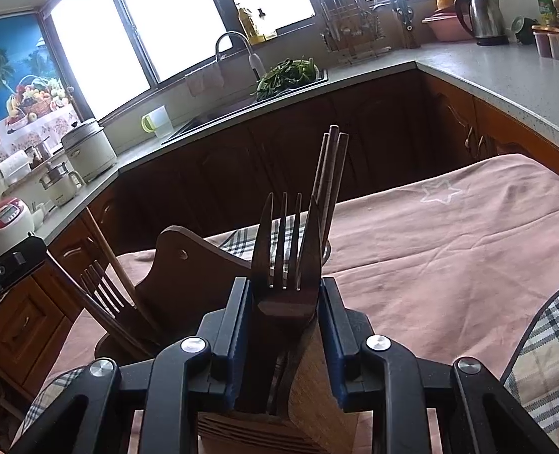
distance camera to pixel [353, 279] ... 13.0 inches
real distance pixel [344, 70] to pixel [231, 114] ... 20.5 inches
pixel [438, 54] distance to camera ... 35.7 inches
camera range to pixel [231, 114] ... 48.8 inches
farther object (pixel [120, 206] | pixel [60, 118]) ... pixel [60, 118]
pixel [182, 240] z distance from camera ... 6.4 inches
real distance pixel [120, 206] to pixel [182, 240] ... 55.0 inches
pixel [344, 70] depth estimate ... 46.2 inches
